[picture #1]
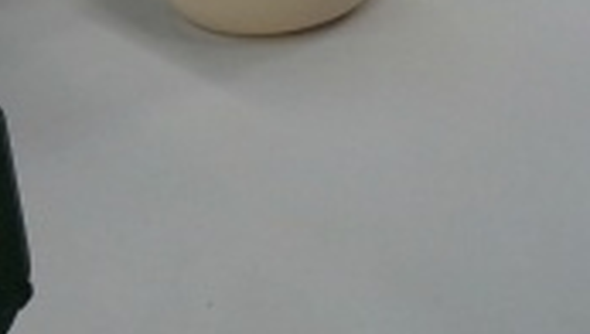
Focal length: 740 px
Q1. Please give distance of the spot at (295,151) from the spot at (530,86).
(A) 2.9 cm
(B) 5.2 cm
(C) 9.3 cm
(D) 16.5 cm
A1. C

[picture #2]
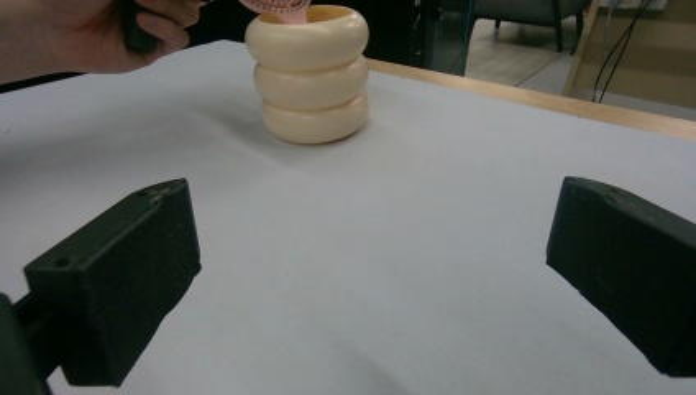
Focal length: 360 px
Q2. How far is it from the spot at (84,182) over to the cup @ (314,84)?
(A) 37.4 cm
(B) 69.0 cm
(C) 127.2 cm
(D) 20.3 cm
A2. D

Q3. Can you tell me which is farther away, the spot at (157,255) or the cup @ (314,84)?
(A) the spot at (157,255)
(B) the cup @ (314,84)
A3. B

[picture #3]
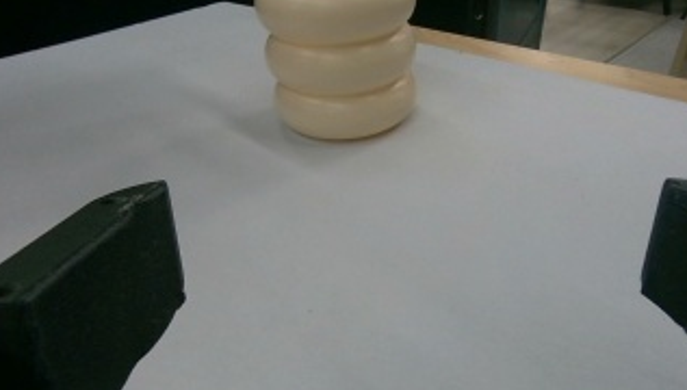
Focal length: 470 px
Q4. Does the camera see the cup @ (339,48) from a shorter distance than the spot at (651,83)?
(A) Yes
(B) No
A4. A

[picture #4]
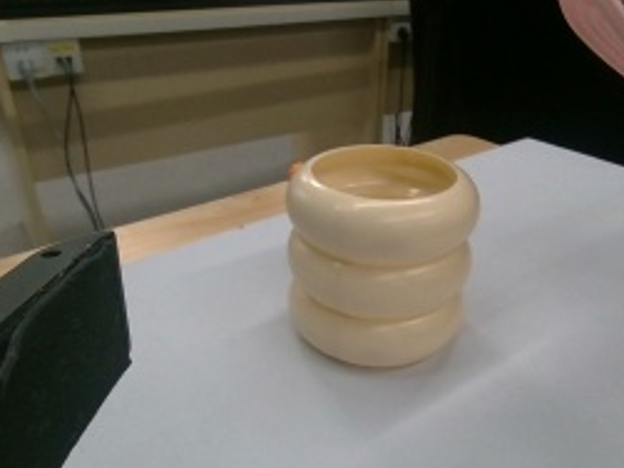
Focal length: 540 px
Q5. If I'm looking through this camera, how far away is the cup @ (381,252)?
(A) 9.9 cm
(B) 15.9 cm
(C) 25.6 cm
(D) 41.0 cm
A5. C

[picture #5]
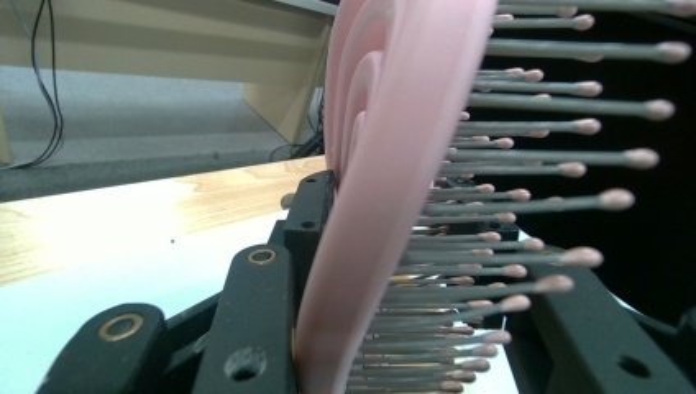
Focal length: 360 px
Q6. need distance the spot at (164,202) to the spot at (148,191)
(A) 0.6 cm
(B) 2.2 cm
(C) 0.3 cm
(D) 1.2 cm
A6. B

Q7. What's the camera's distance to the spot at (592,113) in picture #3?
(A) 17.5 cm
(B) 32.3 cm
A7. B

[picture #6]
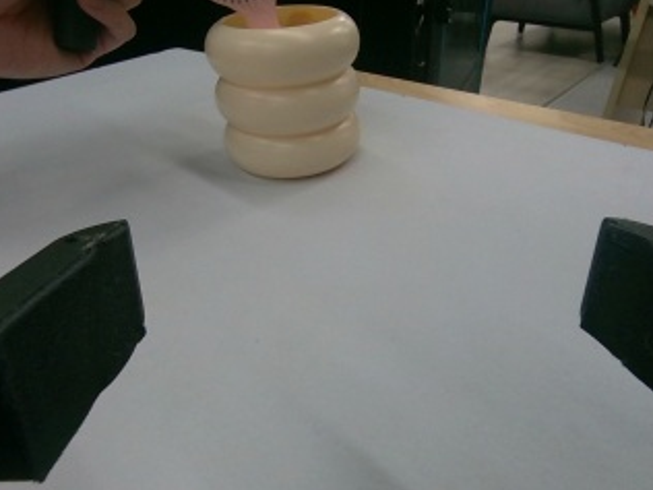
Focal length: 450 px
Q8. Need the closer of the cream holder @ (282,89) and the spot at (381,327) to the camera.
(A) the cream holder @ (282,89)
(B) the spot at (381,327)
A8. B

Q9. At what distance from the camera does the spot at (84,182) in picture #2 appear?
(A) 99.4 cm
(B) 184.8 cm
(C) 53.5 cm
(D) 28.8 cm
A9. D

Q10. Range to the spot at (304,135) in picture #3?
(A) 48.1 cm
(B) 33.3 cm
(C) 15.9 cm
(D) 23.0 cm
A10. B

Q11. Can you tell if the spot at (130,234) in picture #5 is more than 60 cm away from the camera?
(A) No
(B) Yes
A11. A

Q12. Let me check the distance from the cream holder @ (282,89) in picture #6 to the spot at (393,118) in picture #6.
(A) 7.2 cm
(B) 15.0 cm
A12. B

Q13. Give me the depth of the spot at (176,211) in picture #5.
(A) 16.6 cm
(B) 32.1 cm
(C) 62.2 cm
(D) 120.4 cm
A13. B

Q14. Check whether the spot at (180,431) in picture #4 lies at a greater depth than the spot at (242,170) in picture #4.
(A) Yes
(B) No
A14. B

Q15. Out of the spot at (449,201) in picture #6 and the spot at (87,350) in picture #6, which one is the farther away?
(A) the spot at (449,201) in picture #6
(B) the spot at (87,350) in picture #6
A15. A

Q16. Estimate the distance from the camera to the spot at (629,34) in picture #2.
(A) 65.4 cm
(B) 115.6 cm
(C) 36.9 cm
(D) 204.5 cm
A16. B

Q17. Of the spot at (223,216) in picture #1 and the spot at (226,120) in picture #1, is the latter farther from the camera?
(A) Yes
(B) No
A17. A

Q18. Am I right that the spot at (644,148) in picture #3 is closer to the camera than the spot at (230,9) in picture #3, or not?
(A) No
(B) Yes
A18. B

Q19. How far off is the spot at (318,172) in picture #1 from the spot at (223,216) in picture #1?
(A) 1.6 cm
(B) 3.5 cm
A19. B

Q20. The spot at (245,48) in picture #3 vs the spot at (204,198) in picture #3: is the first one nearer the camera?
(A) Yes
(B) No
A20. B

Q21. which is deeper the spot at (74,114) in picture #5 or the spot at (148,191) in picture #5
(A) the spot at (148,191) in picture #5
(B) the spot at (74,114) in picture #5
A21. B

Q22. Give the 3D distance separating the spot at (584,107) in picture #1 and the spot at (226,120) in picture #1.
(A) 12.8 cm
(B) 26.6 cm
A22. A

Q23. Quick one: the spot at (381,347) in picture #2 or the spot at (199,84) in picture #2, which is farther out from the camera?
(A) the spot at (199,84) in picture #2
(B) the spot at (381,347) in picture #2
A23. A

